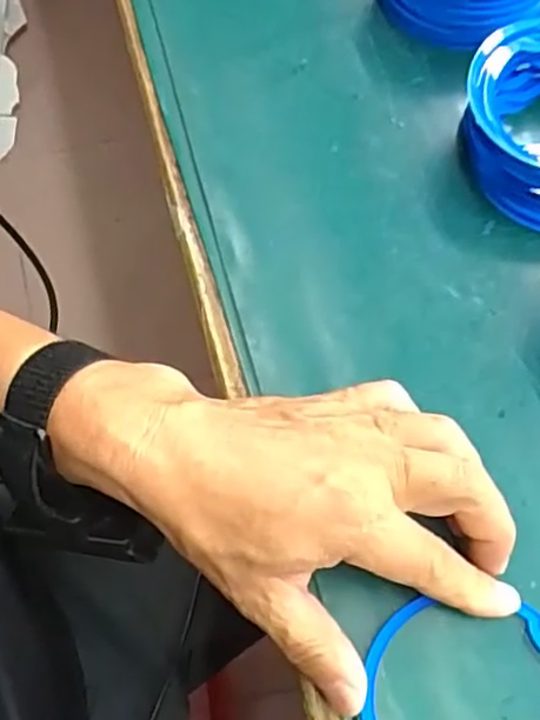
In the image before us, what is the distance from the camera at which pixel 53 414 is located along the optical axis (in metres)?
0.28

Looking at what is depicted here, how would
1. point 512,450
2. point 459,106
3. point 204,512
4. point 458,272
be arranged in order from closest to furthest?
point 204,512
point 512,450
point 458,272
point 459,106

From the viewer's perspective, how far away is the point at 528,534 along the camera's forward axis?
12.36 inches

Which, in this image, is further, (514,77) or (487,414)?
(514,77)

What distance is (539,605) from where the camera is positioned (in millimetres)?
300

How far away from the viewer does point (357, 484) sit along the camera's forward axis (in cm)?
26.6

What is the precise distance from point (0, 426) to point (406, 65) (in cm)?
29.4

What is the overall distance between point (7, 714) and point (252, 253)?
10.46 inches

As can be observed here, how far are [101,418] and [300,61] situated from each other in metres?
0.25

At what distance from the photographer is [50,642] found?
420 mm

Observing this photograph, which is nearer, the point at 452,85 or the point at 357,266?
the point at 357,266

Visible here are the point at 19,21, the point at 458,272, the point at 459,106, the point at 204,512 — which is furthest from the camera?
the point at 19,21

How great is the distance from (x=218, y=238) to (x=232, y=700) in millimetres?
781

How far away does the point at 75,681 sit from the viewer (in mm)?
430

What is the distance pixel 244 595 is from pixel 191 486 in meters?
0.05

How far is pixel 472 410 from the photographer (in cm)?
33.7

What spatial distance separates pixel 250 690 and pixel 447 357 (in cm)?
76.6

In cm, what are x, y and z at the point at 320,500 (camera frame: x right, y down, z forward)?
(1.8, 5.2, 26.1)

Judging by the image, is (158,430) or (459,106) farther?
(459,106)

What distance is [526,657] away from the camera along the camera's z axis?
293 mm

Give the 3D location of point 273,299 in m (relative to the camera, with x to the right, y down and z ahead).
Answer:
(0.002, -0.029, 0.361)

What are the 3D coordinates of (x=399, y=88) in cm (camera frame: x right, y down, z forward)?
(7.0, -14.6, 41.2)

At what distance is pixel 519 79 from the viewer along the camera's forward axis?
405 mm
